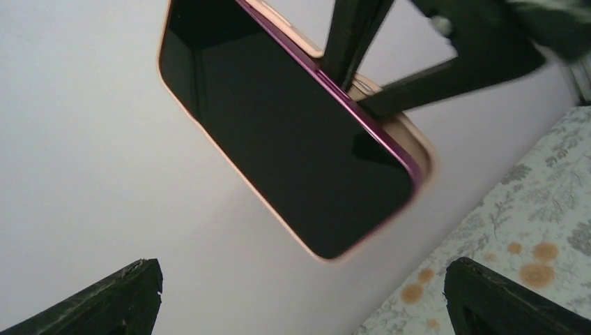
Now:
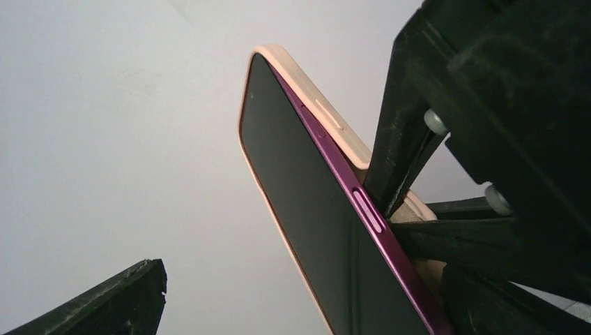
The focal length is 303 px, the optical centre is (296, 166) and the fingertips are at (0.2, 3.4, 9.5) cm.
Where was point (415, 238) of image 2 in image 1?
[368, 103]
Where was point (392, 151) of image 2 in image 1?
[349, 18]
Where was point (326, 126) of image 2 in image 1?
[277, 24]
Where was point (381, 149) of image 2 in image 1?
[338, 21]
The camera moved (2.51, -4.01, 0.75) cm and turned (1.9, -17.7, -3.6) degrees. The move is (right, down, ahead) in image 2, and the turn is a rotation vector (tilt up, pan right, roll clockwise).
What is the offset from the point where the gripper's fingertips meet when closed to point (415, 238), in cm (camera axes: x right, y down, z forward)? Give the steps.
In image 1: (368, 103)
Lens distortion: small
Corrected for the turn = (368, 103) rotated by (-1.9, 17.7, 3.6) degrees = (482, 114)
Disparity in y = 114 − 238 = -124 px
Pixels from centre = 114 − 166 = -52 px
Depth = (focal length × move down − pixels from centre × move ahead) / disparity = (303 × (-4.01) − (-52) × 0.75) / (-124) = (-1215.03 − (-39)) / (-124) = -1176.03 / (-124) = 9.5 cm
Right of the camera = (x − centre x) × depth / focal length = (415 − 296) × 9.5 / 303 = 3.7 cm
Down from the camera = (y − centre y) × depth / focal length = (238 − 166) × 9.5 / 303 = 2.3 cm
From the fingertips = (right, down, depth) − fingertips = (3.7, 2.3, 9.5) − (0.2, 3.4, 9.5) = (3.5, -1.1, 0.0) cm
Between the fingers? maybe
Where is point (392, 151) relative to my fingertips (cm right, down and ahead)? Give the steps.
In image 1: (349, 18)
Lens distortion: small
Corrected for the turn = (349, 18) rotated by (-1.9, 17.7, 3.6) degrees = (463, 21)
Disparity in y = 21 − 151 = -130 px
Pixels from centre = 21 − 166 = -145 px
Depth = (focal length × move down − pixels from centre × move ahead) / disparity = (303 × (-4.01) − (-145) × 0.75) / (-130) = (-1215.03 − (-108.75)) / (-130) = -1106.28 / (-130) = 8.5 cm
Right of the camera = (x − centre x) × depth / focal length = (392 − 296) × 8.5 / 303 = 2.7 cm
Down from the camera = (y − centre y) × depth / focal length = (151 − 166) × 8.5 / 303 = -0.4 cm
From the fingertips = (right, down, depth) − fingertips = (2.7, -0.4, 8.5) − (0.2, 3.4, 9.5) = (2.5, -3.8, -1.0) cm
Between the fingers? no
